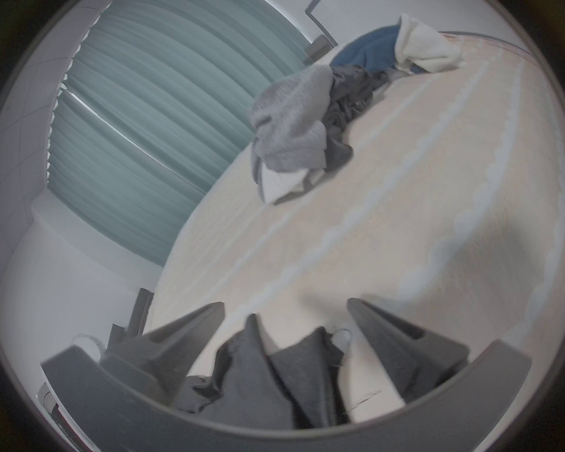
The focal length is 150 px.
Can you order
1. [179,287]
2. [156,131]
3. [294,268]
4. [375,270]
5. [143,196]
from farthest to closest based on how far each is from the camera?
[143,196], [156,131], [179,287], [294,268], [375,270]

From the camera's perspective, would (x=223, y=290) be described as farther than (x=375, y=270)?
Yes

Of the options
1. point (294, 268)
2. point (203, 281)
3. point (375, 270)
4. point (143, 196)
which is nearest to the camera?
point (375, 270)

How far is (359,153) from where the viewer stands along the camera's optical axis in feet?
0.56

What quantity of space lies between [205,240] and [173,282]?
328 mm

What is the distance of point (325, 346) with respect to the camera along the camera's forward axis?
0.09 meters

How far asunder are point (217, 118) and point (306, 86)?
1308 mm

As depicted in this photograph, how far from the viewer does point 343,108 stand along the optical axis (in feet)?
0.67

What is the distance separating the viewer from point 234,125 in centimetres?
113.4

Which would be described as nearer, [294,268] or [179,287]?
[294,268]

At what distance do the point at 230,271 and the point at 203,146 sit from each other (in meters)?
1.39

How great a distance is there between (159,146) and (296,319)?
169.5 cm

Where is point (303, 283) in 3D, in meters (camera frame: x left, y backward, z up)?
(-0.020, -0.139, -0.054)

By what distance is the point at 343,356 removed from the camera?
0.08 meters

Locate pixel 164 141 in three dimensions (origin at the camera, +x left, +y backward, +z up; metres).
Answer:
(1.067, -1.051, 0.771)

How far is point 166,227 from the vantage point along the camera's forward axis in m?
1.62

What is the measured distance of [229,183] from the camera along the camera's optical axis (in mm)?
653

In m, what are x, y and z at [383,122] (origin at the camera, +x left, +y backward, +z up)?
(-0.144, -0.165, 0.148)

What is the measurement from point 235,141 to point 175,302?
130.4 cm

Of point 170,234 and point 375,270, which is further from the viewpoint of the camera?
point 170,234

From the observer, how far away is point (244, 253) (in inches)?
9.48

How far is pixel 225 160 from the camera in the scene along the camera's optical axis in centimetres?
131.7

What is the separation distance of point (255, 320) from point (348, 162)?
0.719 feet
